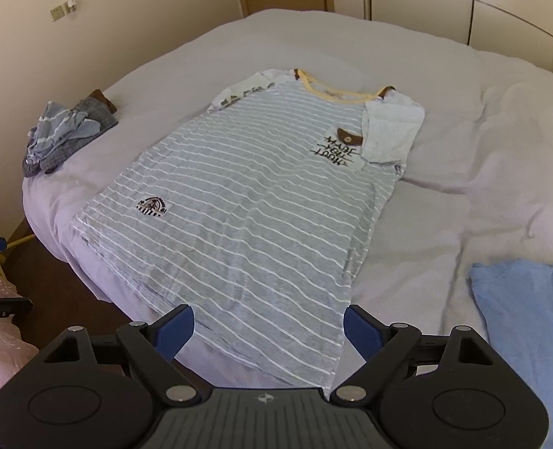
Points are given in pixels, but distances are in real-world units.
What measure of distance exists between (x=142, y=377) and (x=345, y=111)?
61.4 cm

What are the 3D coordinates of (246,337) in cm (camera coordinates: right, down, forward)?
(-3.4, 12.7, 30.4)

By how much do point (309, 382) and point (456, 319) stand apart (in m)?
0.20

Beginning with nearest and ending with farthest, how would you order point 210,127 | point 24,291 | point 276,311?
point 276,311, point 210,127, point 24,291

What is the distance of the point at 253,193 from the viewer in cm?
42.8

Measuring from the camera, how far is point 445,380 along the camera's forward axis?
0.06 metres

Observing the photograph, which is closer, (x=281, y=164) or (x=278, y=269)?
(x=278, y=269)

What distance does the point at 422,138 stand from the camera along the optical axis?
19.56 inches

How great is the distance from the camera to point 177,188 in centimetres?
45.7

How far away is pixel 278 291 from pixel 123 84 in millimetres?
924

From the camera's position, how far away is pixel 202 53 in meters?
0.88

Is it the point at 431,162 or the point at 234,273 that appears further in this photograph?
the point at 431,162

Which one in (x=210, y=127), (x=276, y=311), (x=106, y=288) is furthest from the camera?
(x=210, y=127)

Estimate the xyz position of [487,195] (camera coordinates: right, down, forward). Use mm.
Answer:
(369, -58, 403)

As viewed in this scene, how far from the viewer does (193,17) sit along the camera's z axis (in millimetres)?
1718

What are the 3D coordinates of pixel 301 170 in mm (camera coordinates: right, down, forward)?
(41, -87, 457)

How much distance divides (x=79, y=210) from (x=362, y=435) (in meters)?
0.59

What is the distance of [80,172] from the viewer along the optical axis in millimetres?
545

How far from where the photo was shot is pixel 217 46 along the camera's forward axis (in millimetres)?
891

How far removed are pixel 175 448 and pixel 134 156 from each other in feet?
2.00

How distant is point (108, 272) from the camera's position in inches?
15.84

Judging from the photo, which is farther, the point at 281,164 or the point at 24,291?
the point at 24,291

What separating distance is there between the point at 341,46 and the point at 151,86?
62.0 cm
